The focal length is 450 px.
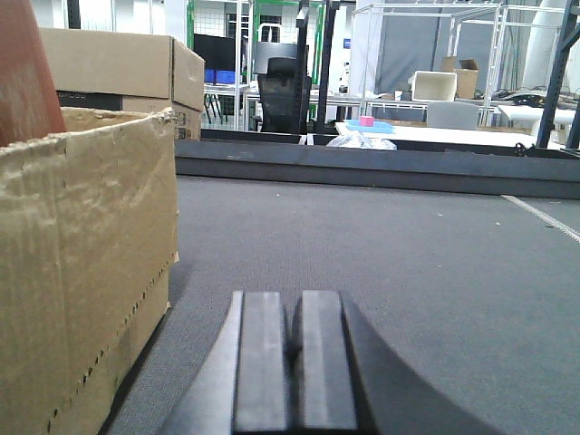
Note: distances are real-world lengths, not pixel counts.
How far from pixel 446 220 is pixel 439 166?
0.270 m

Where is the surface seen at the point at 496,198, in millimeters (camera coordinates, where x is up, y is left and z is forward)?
(10, -443, 970)

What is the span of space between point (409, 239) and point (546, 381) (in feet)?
1.064

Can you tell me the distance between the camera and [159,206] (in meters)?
0.377

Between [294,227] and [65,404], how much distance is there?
49.4cm

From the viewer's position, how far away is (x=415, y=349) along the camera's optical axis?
415mm

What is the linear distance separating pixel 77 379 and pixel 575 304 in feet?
1.663

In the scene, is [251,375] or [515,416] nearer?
[251,375]

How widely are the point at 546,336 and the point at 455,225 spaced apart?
0.344 metres

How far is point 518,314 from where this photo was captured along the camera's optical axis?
0.483 meters

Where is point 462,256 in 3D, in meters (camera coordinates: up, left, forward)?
(-0.075, -0.243, 0.634)

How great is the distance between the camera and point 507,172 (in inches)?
41.44

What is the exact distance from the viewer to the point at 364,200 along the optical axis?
2.946 feet

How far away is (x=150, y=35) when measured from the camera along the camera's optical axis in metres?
0.881

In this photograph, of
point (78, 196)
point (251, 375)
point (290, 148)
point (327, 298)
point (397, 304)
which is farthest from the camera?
point (290, 148)

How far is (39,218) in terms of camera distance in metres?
0.201

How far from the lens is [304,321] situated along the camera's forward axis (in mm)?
99

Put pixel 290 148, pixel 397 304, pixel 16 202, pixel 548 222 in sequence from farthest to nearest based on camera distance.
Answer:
pixel 290 148, pixel 548 222, pixel 397 304, pixel 16 202

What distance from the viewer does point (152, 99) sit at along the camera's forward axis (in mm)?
916

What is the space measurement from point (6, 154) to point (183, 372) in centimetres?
24.5

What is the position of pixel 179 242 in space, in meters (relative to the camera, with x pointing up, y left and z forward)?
(-0.057, 0.156, 0.637)

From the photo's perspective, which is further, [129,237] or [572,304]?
[572,304]

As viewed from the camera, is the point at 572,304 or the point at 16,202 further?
the point at 572,304
